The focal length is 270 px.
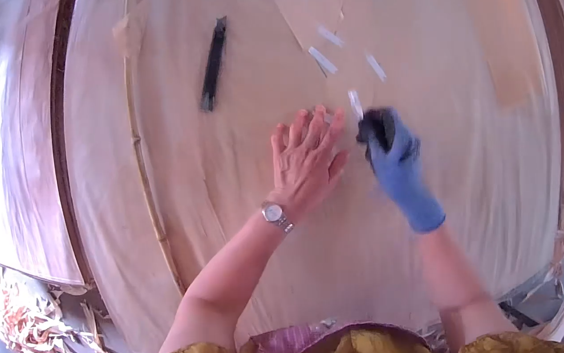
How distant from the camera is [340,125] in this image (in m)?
0.416

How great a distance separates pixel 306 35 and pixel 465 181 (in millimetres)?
420

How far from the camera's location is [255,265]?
379 mm

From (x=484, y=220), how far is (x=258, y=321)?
530 millimetres

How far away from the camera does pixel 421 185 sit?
0.324 meters

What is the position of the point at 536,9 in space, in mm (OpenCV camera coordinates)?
(740, -478, 421)

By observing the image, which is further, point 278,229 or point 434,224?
point 278,229

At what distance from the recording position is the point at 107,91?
399 millimetres

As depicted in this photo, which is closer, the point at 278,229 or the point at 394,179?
the point at 394,179

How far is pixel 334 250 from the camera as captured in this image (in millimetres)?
477

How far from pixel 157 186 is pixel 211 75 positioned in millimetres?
208

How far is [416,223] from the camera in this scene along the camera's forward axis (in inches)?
13.15

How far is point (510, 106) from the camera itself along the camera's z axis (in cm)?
44.3

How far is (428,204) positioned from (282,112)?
26.7 cm

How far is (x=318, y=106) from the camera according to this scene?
43.5 cm

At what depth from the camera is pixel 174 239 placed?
1.486ft

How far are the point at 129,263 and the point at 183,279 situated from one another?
116 millimetres

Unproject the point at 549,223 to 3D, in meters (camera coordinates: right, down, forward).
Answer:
(0.767, 0.179, 0.508)

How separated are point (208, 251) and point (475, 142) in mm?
559

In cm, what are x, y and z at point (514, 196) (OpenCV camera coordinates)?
(54.4, 6.9, 47.8)
